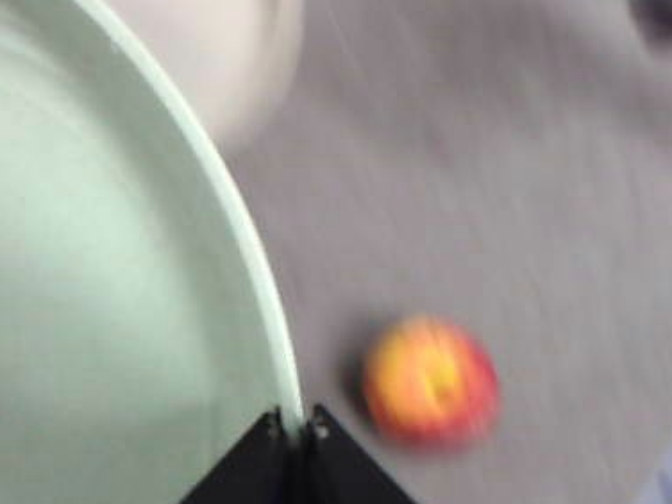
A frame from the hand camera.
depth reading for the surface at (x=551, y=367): 52.4 cm.
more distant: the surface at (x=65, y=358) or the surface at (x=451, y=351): The surface at (x=451, y=351).
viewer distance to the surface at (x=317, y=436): 11.6 cm.
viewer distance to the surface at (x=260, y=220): 53.5 cm.
